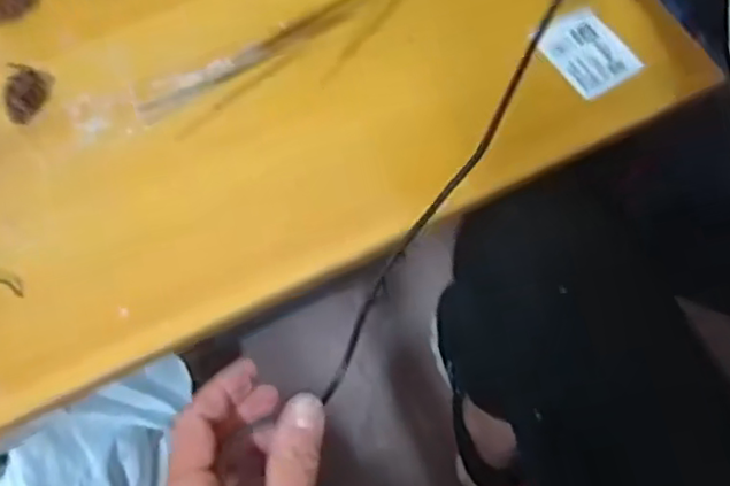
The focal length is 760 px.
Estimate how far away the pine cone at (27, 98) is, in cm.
47.1
